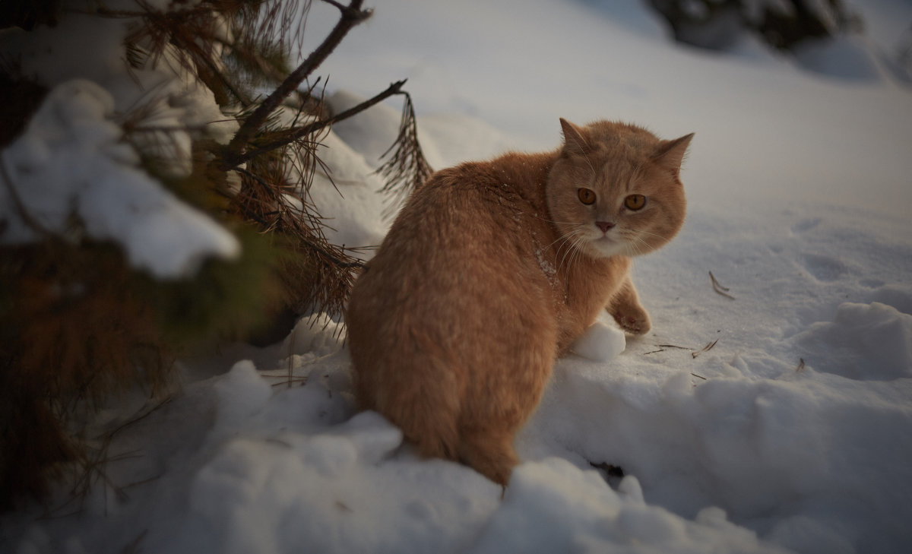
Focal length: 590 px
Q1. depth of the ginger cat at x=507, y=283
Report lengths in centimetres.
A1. 46.5 centimetres

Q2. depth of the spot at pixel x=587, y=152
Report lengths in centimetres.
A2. 55.1 centimetres

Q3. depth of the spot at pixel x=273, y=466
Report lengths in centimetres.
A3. 37.6 centimetres

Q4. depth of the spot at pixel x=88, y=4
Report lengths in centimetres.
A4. 38.4 centimetres

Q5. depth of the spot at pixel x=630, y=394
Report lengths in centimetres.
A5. 49.8 centimetres

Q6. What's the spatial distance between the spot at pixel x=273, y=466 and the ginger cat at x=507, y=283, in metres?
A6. 0.215 metres

